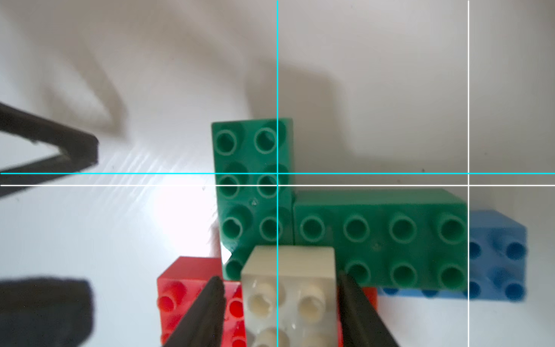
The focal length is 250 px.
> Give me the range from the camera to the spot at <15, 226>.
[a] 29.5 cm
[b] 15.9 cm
[b] 15.9 cm
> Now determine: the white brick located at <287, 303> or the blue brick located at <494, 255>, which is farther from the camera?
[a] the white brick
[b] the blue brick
[b] the blue brick
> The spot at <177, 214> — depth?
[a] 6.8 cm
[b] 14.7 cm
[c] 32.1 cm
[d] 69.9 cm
[b] 14.7 cm
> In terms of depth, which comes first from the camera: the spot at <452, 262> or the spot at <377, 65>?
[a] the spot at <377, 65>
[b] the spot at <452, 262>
[b] the spot at <452, 262>
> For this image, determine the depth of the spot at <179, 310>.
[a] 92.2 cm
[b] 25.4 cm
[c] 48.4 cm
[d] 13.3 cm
[d] 13.3 cm
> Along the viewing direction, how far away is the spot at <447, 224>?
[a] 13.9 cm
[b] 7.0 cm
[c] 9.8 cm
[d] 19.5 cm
[c] 9.8 cm
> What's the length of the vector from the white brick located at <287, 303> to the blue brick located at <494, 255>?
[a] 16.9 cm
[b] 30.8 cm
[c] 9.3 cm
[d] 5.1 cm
[c] 9.3 cm
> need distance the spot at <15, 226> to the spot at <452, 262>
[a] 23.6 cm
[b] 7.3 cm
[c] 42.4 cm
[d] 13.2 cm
[a] 23.6 cm
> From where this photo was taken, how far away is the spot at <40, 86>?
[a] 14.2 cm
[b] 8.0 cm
[a] 14.2 cm
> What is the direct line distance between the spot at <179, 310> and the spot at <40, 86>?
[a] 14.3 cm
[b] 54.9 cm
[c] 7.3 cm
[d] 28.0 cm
[a] 14.3 cm
